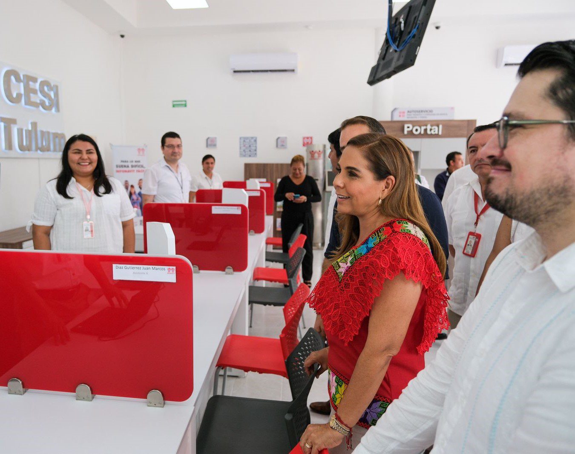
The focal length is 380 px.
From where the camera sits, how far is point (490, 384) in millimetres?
583

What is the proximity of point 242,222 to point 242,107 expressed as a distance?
5.04 m

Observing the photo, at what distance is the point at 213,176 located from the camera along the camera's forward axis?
587 centimetres

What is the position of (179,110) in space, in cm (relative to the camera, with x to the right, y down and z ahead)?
(-199, -215, 700)

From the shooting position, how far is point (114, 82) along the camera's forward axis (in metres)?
6.71

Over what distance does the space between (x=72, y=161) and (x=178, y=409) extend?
197cm

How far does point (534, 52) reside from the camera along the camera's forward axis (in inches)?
22.9

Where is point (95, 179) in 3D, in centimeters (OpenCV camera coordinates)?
(-129, -32, 256)

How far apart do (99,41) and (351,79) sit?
421cm

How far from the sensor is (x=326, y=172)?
6609 mm

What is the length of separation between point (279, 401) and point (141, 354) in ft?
2.35

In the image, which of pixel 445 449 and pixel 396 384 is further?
pixel 396 384

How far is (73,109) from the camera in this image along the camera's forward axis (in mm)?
5391

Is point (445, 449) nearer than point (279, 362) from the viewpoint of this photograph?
Yes

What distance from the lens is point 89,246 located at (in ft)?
8.15

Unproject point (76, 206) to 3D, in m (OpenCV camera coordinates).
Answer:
(-1.35, -0.13, 2.43)

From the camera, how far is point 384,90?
6488 millimetres

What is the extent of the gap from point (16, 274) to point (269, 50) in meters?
6.54

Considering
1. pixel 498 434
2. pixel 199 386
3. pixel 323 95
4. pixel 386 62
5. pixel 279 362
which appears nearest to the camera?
pixel 498 434

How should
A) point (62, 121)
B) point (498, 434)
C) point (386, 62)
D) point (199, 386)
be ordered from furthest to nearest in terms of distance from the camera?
1. point (62, 121)
2. point (386, 62)
3. point (199, 386)
4. point (498, 434)

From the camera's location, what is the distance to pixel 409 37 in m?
3.00

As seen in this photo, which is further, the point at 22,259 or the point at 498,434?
the point at 22,259

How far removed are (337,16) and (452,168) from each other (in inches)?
122
